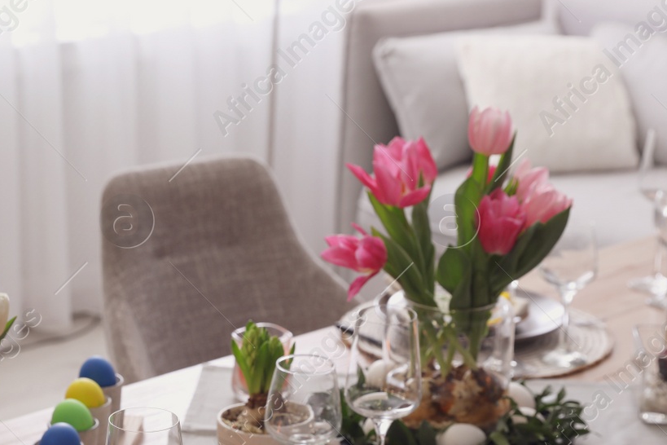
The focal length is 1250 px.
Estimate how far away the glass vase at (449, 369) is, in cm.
146.8
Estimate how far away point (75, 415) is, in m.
1.353
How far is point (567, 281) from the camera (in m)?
1.916
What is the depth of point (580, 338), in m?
1.888
